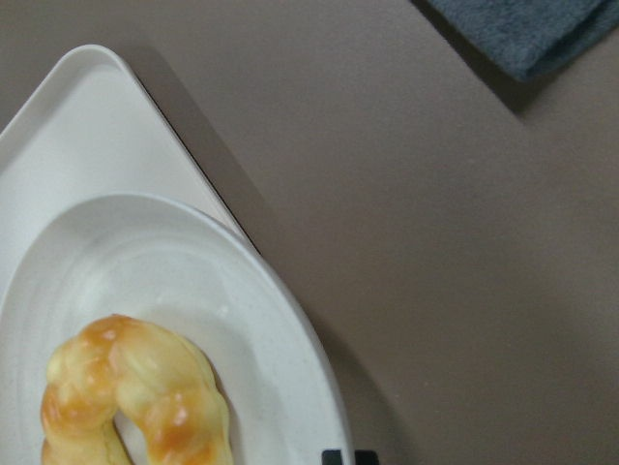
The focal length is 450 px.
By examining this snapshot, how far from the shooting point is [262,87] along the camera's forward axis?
236 mm

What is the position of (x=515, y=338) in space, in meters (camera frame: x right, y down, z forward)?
(0.090, 0.048, 0.198)

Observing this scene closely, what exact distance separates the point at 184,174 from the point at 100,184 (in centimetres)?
6.2

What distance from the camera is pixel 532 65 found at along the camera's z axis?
0.18 meters

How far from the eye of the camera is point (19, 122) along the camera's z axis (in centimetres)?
28.4

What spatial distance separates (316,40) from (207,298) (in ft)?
0.45

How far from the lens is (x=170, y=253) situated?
0.699ft

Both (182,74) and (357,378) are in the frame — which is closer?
(357,378)

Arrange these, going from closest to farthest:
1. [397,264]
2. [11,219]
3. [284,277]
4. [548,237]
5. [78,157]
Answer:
1. [548,237]
2. [397,264]
3. [284,277]
4. [78,157]
5. [11,219]

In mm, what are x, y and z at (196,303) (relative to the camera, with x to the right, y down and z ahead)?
(-54, 35, 213)

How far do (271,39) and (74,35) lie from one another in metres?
0.14

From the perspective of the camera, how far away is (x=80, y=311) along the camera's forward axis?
0.792 feet

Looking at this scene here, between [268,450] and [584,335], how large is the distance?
144mm

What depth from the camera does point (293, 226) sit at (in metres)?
0.23

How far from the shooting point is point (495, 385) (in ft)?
0.66

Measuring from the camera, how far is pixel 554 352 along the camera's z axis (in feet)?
0.63

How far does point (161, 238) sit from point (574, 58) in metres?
0.20

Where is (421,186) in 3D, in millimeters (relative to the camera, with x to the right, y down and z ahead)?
(52, -21, 210)

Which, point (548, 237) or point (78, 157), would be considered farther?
point (78, 157)

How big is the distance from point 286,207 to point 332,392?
112mm

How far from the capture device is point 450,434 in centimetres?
20.9

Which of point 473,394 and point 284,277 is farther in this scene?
point 284,277

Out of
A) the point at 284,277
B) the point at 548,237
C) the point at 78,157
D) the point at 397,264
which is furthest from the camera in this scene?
the point at 78,157
